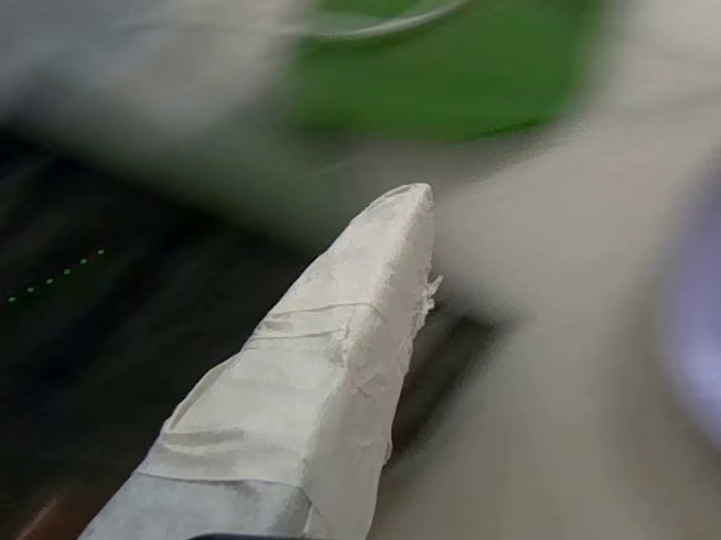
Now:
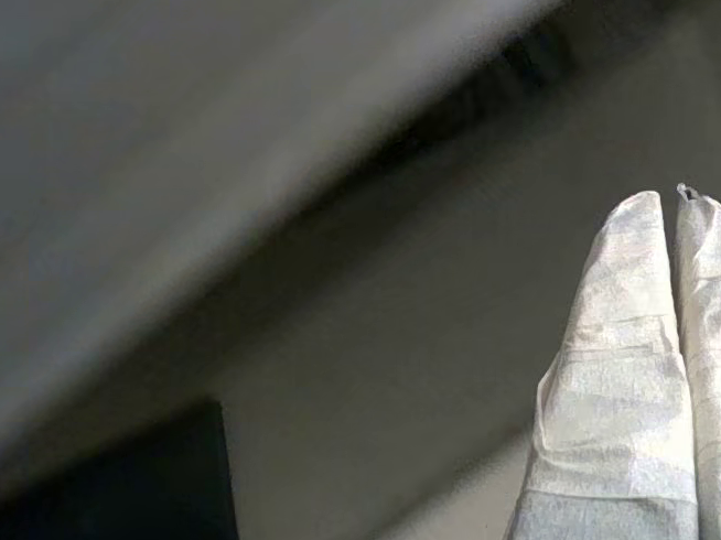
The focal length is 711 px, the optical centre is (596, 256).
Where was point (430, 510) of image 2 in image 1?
out of view
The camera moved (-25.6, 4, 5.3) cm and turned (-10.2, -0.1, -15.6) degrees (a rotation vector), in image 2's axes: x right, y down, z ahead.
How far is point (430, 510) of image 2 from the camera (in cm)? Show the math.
In image 1: out of view, so can't triangulate
Depth ≈ 38.8 cm
